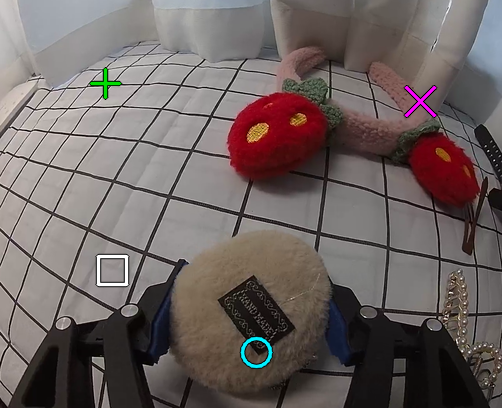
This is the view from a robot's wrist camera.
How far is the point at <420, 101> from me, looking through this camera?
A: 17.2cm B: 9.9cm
A
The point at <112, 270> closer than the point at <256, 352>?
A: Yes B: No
B
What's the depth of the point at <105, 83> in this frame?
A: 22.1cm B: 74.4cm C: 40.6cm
A
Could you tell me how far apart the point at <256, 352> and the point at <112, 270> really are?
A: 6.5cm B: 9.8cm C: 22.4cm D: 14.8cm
B
